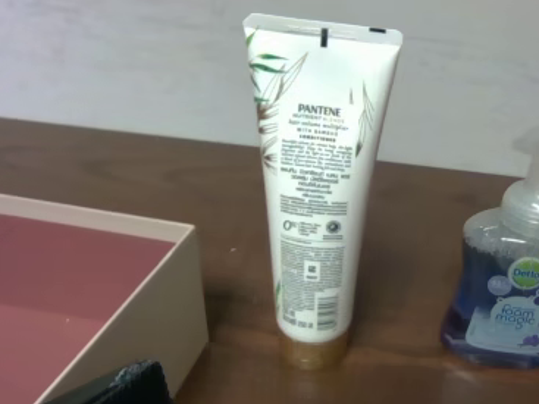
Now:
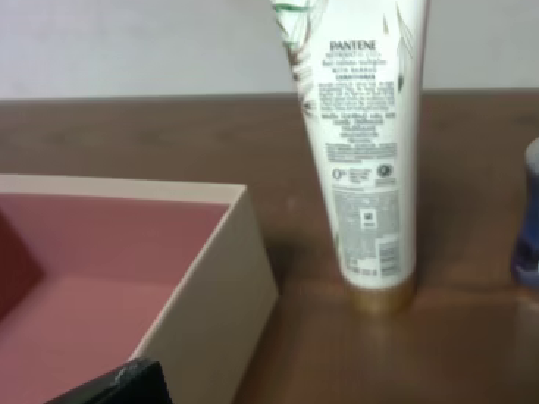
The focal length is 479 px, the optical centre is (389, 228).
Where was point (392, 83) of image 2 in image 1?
[351, 148]
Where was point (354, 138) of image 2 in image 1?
[309, 194]
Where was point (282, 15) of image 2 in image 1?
[258, 73]
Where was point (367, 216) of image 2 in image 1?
[311, 269]
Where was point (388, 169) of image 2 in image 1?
[337, 226]
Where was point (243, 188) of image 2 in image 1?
[191, 228]
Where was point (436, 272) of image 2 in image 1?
[370, 332]
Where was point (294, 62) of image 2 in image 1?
[262, 117]
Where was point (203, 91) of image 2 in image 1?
[155, 132]
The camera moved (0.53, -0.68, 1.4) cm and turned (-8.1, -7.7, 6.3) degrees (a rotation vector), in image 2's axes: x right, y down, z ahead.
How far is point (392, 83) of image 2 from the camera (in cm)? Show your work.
In image 1: (351, 148)
Lens distortion: small
Without the rotation = (351, 148) rotated by (8.1, 7.7, -6.3) degrees = (403, 78)
Parallax in x = 403 − 392 = 11 px
Pixels from centre = 403 − 389 = 14 px
Depth = (focal length × move right − pixels from centre × move ahead) ÷ parallax = (479 × 0.53 − 14 × 1.4) ÷ 11 = (253.87 − 19.6) ÷ 11 = 234.27 ÷ 11 = 21.3 cm
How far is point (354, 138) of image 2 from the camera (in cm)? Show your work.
In image 1: (309, 194)
Lens distortion: small
Without the rotation = (309, 194) rotated by (8.1, 7.7, -6.3) degrees = (366, 131)
Parallax in x = 366 − 354 = 12 px
Pixels from centre = 366 − 389 = -23 px
Depth = (focal length × move right − pixels from centre × move ahead) ÷ parallax = (479 × 0.53 − (-23) × 1.4) ÷ 12 = (253.87 − (-32.2)) ÷ 12 = 286.07 ÷ 12 = 23.8 cm
